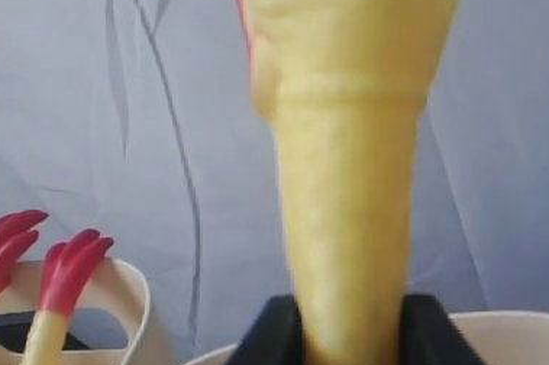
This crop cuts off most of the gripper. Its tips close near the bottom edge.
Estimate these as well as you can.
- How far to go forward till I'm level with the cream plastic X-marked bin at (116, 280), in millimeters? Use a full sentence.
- The axial distance from the jaws to the cream plastic X-marked bin at (116, 280) is 161 millimeters.
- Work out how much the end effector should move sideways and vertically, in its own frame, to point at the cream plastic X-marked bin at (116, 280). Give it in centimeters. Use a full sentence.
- In the tool frame, pointing the fingers straight at the cream plastic X-marked bin at (116, 280) calls for a shift of 9.5 centimeters to the left and 8.1 centimeters down.
